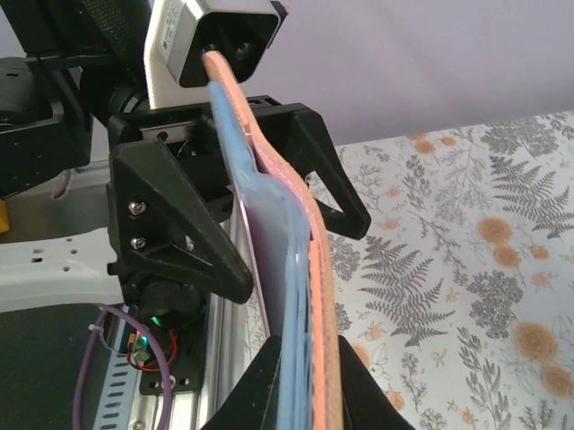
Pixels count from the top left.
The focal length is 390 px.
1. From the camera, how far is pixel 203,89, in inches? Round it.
Close to 8 in.
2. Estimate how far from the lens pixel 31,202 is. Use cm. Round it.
The depth is 67 cm.
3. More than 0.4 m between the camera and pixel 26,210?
yes
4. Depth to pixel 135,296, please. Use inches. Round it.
That's 15 in.
